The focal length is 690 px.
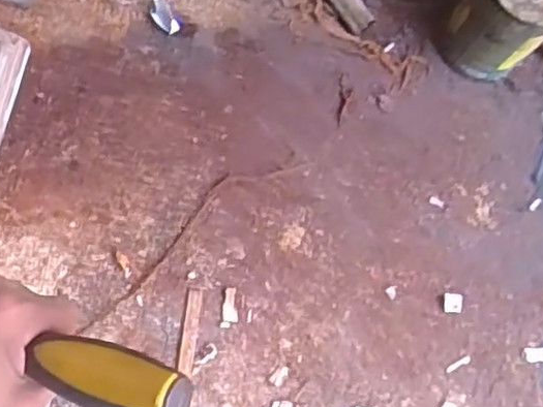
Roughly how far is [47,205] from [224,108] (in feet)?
1.320

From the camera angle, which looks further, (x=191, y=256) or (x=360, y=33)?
(x=360, y=33)

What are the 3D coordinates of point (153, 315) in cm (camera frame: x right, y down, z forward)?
(-22.0, 20.9, 125.1)

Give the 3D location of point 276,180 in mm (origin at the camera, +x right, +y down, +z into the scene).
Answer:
(6, -43, 1366)

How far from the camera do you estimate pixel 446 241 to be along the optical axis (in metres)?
1.399

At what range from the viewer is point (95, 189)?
1.306 m

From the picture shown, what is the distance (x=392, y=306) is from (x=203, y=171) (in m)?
0.442

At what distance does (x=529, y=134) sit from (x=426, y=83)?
0.231 metres

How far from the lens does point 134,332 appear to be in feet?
4.048

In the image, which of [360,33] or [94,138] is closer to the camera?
[94,138]

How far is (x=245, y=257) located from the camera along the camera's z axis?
1.318 meters

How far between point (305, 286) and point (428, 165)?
355 mm

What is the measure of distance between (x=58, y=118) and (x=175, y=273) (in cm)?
38.6

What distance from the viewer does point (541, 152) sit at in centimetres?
150.7

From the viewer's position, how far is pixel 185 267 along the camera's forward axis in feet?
4.232

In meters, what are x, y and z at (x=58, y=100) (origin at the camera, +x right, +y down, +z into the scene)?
(-0.422, -0.204, 1.335)

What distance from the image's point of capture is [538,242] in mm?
1435

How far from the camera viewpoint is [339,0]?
1.507 m

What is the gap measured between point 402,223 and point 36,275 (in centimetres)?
71.0
